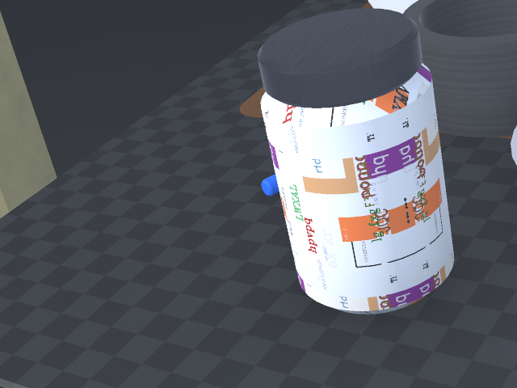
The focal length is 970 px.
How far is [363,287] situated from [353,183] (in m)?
0.043

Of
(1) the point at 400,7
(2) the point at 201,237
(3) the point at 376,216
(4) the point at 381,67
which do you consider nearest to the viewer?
(4) the point at 381,67

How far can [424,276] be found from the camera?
355mm

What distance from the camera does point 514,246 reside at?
1.262 feet

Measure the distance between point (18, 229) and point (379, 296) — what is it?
21.0 centimetres

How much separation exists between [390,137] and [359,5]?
1.213ft

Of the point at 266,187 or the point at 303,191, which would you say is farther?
the point at 266,187

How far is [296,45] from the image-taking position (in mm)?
337

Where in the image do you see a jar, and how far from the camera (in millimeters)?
[358, 158], 326 millimeters

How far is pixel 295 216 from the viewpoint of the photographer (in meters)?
0.353

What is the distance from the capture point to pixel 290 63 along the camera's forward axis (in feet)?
1.063

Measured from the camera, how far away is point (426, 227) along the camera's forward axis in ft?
1.142

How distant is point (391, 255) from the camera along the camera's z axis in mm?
346

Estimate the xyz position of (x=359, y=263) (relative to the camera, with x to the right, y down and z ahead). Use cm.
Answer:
(3.6, 2.5, 34.7)

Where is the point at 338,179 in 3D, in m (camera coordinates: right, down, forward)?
(0.027, -0.005, 0.331)

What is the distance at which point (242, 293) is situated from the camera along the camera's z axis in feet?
1.295

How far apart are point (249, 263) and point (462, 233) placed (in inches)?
3.55

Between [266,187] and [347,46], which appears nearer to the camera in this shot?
[347,46]
